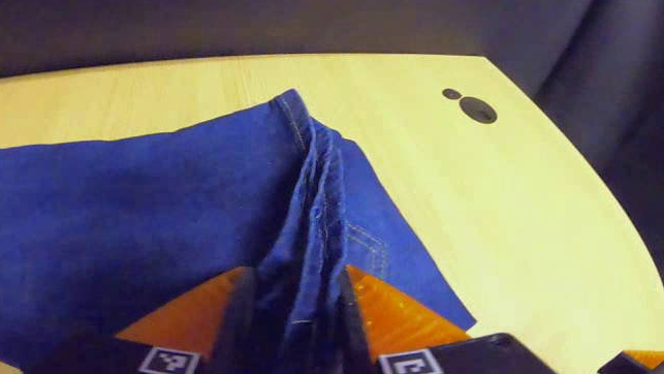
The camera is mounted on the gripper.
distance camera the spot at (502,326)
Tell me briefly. 220mm.
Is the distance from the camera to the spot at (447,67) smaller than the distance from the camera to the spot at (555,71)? Yes.
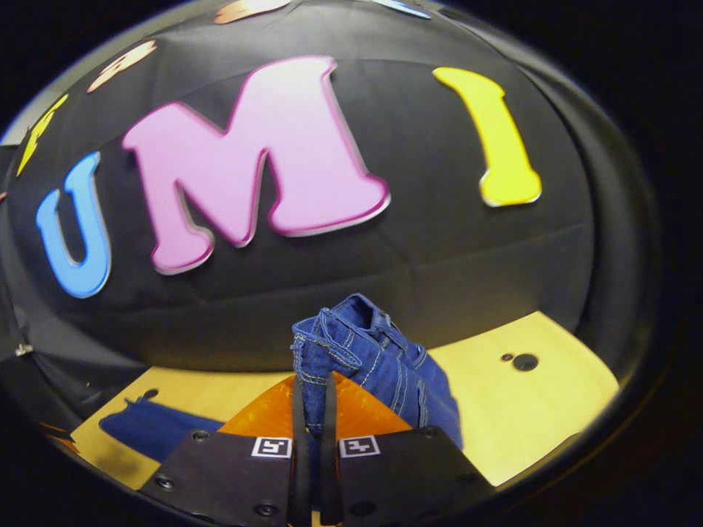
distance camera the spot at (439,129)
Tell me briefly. 228mm.
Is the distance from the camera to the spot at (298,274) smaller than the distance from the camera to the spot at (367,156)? No.
